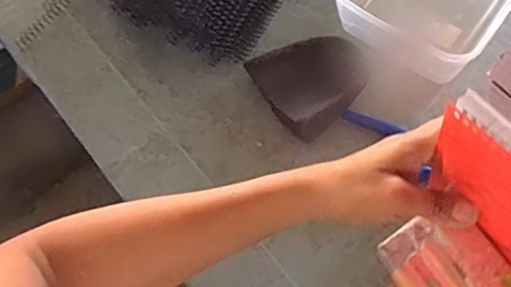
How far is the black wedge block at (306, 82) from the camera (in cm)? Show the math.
Edges: (271, 109), (357, 46)
Physical size ≈ 10.2 cm
Apparent size = √((357 - 271)² + (109 - 46)²) = 107 px
Focal length ≈ 530 px
Distance from the camera = focal length · physical size / apparent size = 530 · 10.2 / 107 = 50.5 cm
